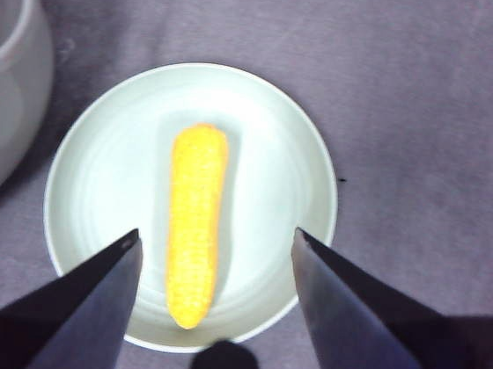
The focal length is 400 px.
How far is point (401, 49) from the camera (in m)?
0.322
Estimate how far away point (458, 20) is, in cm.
32.7
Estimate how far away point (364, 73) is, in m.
0.318
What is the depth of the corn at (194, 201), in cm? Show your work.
Real size ≈ 13.3 cm
Opposite edges: (183, 327), (202, 124)
Size in the image = √((202 - 183)² + (327 - 124)²) = 204 px
Distance = focal length · real size / size in the image = 400 · 13.3 / 204 = 26.1 cm
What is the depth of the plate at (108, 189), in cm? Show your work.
Real size ≈ 19.8 cm
Opposite edges: (92, 105), (295, 303)
Size in the image = √((295 - 92)² + (303 - 105)²) = 284 px
Distance = focal length · real size / size in the image = 400 · 19.8 / 284 = 27.9 cm
